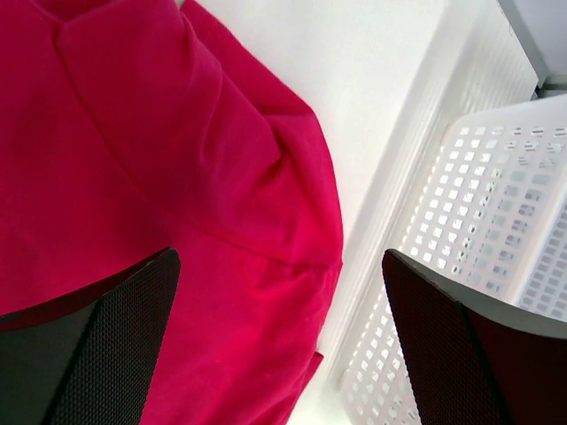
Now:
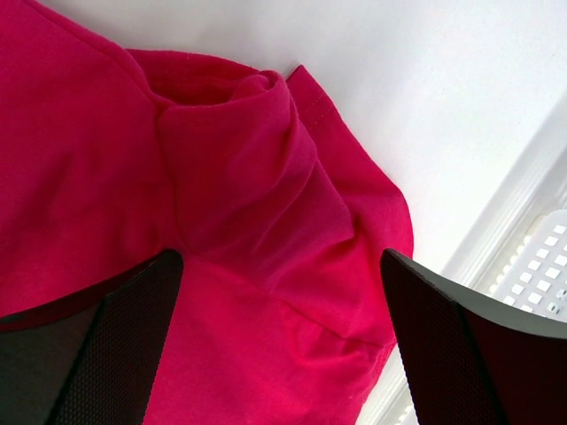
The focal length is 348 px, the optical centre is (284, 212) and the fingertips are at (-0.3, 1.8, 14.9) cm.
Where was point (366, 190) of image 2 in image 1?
[281, 111]
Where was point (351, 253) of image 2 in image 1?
[281, 176]
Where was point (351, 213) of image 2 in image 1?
[272, 131]
